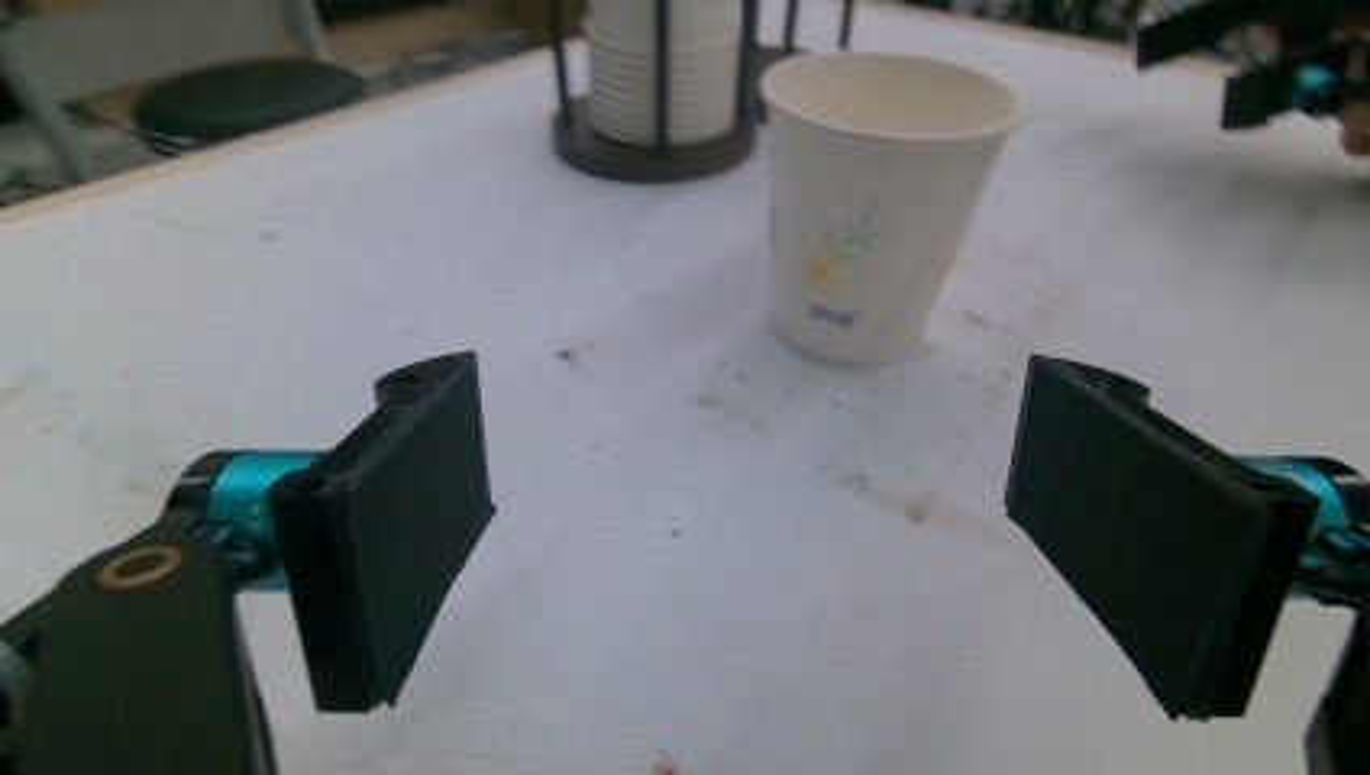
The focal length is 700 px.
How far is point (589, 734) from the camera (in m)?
0.139
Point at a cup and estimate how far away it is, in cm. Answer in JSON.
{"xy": [896, 217], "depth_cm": 18.9}
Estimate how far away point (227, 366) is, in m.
0.225
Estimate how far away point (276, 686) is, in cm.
14.4
